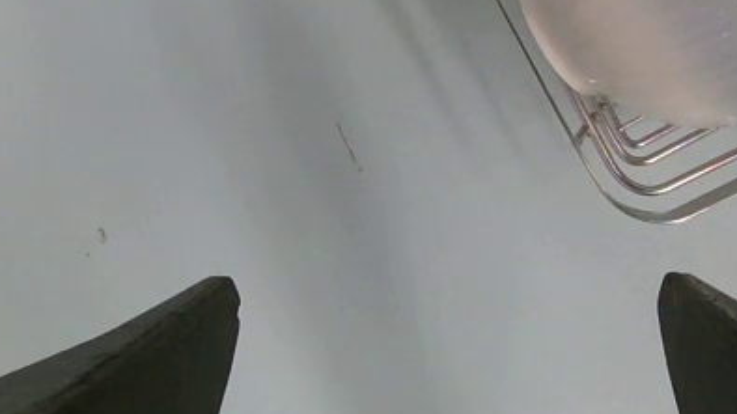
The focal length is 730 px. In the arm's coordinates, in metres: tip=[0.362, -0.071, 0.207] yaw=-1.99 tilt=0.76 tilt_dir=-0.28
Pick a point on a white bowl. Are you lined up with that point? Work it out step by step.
White bowl: pixel (653, 6)
Spot straight below the gripper: (506, 182)
Error right in the picture ~ 0.047 m
Error up in the picture ~ 0.061 m
Picture right, in the arm's axes = (cos(yaw), sin(yaw)) = (cos(-1.99), sin(-1.99)) = (-0.407, -0.913)
Picture up, in the arm's axes = (-sin(yaw), cos(yaw)) = (0.913, -0.407)
Move = error right * picture right + error up * picture up = 0.047 * (-0.407, -0.913) + 0.061 * (0.913, -0.407) = (0.037, -0.068) m
Target = tip + move = (0.362, -0.071) + (0.037, -0.068) = (0.399, -0.139) m
Length of the move = sqrt(0.037**2 + (-0.068)**2) = 0.077 m
Lined up (within 0.02 m)? 0.077 >= 0.02, so no
